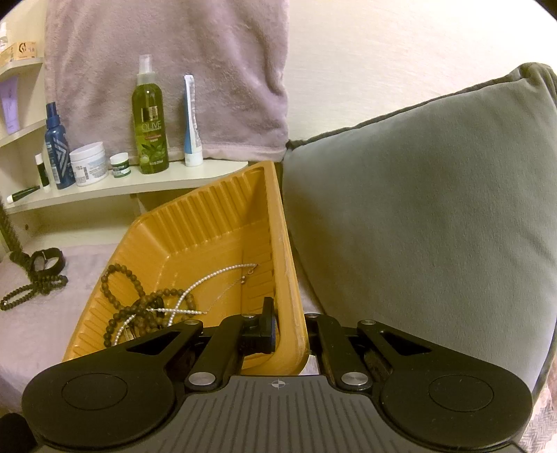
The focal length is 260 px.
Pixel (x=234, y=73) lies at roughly 31 cm from the camera.
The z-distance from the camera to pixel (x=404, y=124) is 19 cm.
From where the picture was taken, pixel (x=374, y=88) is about 39 cm away.
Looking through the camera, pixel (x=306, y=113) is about 41 cm away.
